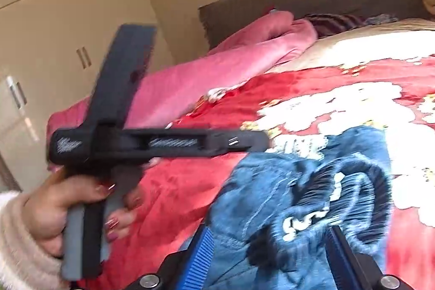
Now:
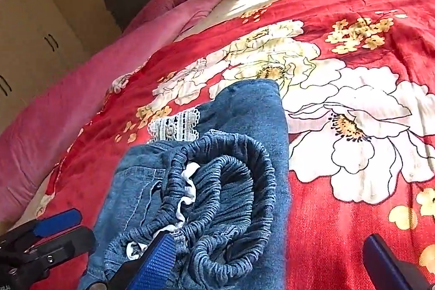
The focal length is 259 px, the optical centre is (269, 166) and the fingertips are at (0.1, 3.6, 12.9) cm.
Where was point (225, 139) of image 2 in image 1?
[366, 162]
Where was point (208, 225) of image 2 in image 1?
[342, 220]
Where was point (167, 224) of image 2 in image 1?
[317, 210]
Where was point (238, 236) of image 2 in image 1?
[362, 231]
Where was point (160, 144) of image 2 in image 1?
[287, 155]
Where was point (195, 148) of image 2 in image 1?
[346, 163]
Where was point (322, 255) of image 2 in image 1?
[411, 255]
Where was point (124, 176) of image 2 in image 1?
[252, 171]
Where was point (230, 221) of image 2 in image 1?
[354, 220]
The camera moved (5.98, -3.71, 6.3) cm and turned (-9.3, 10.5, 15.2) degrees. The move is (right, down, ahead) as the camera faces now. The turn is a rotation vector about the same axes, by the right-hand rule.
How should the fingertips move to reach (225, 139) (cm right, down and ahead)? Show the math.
Same point in image 1: (366, 162)
Lens distortion: small
With the camera's turn undone = (366, 162) rotated by (9.3, -10.5, -15.2) degrees = (307, 102)
Shift in x = 307 - 225 = 82 px
Pixels from centre = 307 - 269 = 38 px
Depth = (focal length * move right - pixels from centre * move ahead) / shift = (259 * 5.98 - 38 * 6.3) / 82 = (1548.82 - 239.4) / 82 = 1309.42 / 82 = 16.0 cm
Right of the camera = (x - centre x) * depth / focal length = (225 - 269) * 16.0 / 259 = -2.7 cm
Down from the camera = (y - centre y) * depth / focal length = (139 - 166) * 16.0 / 259 = -1.7 cm
Offset = (right, down, depth) - fingertips = (-2.7, -1.7, 16.0) - (0.1, 3.6, 12.9) = (-2.8, -5.3, 3.1) cm
Would the fingertips close on that exact spot? no
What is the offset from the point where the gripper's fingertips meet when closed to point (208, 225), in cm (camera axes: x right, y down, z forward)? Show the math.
Same point in image 1: (342, 220)
Lens distortion: too large to triangulate
Estimated depth: about 14.0 cm
Right of the camera: about -3.4 cm
Down from the camera: about 3.3 cm
Offset = (right, down, depth) - fingertips = (-3.4, 3.3, 14.0) - (0.1, 3.6, 12.9) = (-3.5, -0.3, 1.1) cm
Would the fingertips close on that exact spot? maybe
